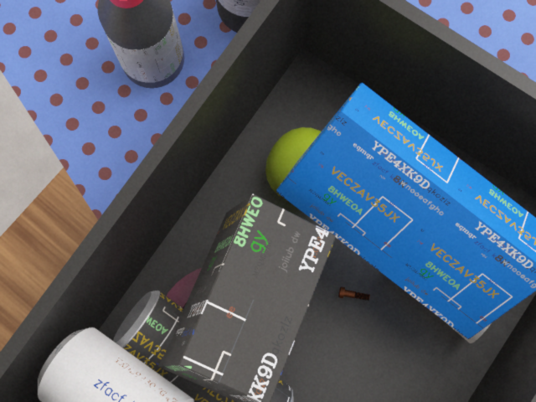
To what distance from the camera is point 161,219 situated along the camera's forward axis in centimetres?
67.4

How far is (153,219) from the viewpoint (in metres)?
0.652

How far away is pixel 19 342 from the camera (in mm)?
548

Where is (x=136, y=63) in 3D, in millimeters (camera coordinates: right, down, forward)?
(-106, -111, 700)

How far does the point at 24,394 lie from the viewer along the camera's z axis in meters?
0.625

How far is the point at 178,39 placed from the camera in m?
0.719

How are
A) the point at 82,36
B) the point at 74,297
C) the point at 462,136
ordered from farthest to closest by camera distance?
1. the point at 82,36
2. the point at 462,136
3. the point at 74,297

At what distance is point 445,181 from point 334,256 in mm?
181

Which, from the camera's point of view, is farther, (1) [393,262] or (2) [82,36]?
(2) [82,36]

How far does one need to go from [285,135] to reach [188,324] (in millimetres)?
194

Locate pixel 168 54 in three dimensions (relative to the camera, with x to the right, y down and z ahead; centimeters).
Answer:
(-8.1, -11.9, 70.7)

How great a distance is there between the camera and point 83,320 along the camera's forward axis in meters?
0.647

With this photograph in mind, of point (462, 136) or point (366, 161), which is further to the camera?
point (462, 136)

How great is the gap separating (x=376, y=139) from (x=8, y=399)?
0.304 m

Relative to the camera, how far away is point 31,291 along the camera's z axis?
2.381 ft

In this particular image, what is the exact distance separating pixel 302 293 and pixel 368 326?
0.511 feet

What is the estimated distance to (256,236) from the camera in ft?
1.885
